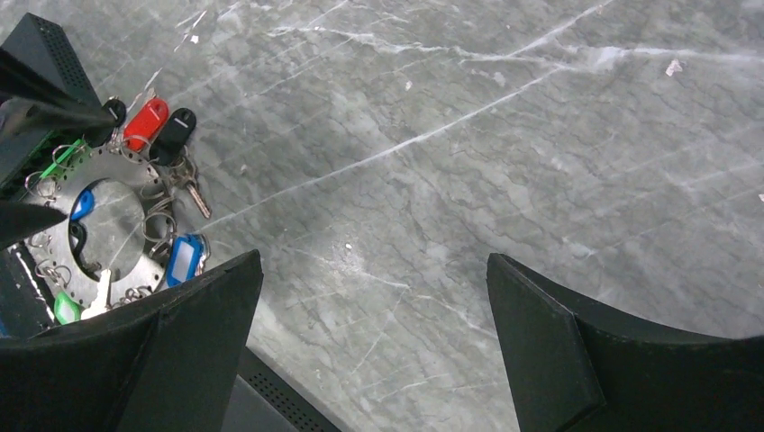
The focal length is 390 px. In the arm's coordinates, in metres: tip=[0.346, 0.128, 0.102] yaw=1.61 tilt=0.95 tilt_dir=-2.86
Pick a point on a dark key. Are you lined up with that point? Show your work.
Dark key: at (170, 139)
Spot straight below the gripper: (429, 251)
Offset right in the image: about -0.200 m
Offset up in the image: about 0.082 m
Image right, in the arm's axes = (cos(yaw), sin(yaw)) = (cos(1.61), sin(1.61)) = (-0.039, 0.999)
Image up, in the arm's axes = (-sin(yaw), cos(yaw)) = (-0.999, -0.039)
Move = offset right * image right + offset up * image up = -0.200 * (-0.039, 0.999) + 0.082 * (-0.999, -0.039) = (-0.074, -0.203) m
Target = tip + move = (0.346, 0.128) + (-0.074, -0.203) = (0.272, -0.075) m
Distance to move = sqrt((-0.074)^2 + (-0.203)^2) = 0.216 m
Lined up (within 0.02 m)? 0.216 >= 0.02, so no
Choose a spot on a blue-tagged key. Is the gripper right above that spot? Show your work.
Blue-tagged key: at (86, 202)
Spot straight below the gripper: (429, 251)
Offset right in the image: about -0.300 m
Offset up in the image: about 0.037 m
Image right, in the arm's axes = (cos(yaw), sin(yaw)) = (cos(1.61), sin(1.61)) = (-0.039, 0.999)
Image up, in the arm's axes = (-sin(yaw), cos(yaw)) = (-0.999, -0.039)
Move = offset right * image right + offset up * image up = -0.300 * (-0.039, 0.999) + 0.037 * (-0.999, -0.039) = (-0.025, -0.301) m
Target = tip + move = (0.346, 0.128) + (-0.025, -0.301) = (0.321, -0.173) m
Distance to move = sqrt((-0.025)^2 + (-0.301)^2) = 0.302 m
Lined up (within 0.02 m)? 0.302 >= 0.02, so no
